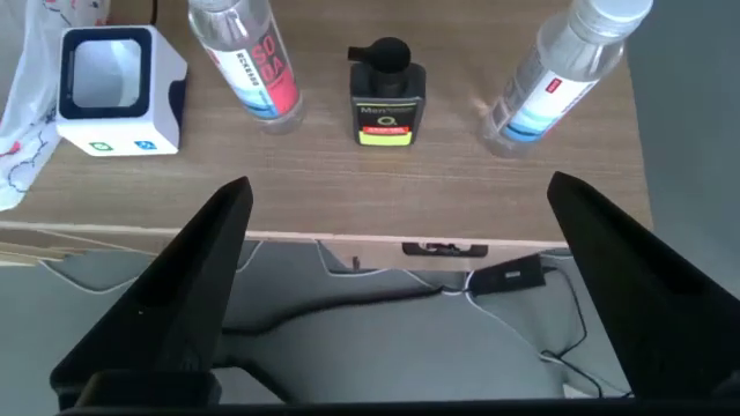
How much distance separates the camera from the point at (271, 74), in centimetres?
About 30.7 cm

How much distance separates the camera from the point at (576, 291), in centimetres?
About 106.8 cm

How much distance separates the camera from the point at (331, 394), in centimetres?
About 100.8 cm

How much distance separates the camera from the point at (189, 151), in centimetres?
About 40.5 cm

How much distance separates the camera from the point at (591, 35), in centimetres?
About 24.1 cm

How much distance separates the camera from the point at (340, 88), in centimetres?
About 42.3 cm

